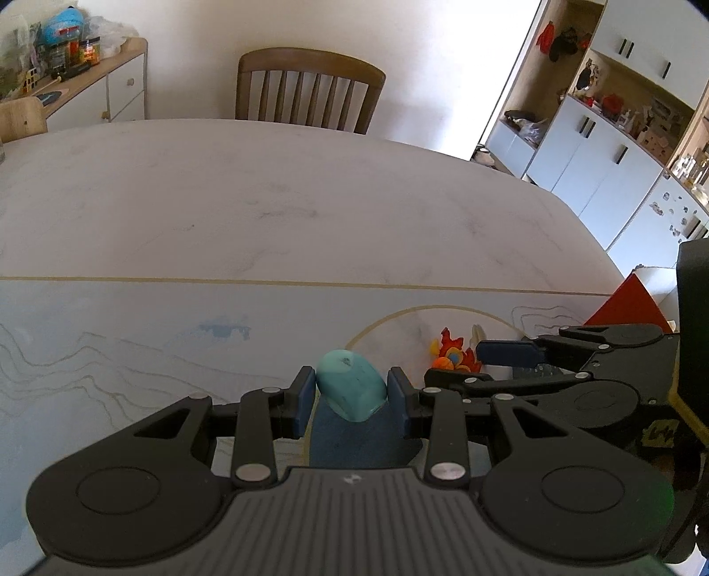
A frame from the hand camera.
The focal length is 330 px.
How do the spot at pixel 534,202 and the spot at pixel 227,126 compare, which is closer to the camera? the spot at pixel 227,126
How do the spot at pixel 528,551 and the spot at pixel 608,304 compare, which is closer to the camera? the spot at pixel 528,551
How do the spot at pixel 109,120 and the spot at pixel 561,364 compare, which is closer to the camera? the spot at pixel 561,364
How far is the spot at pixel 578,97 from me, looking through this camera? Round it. 68 inches
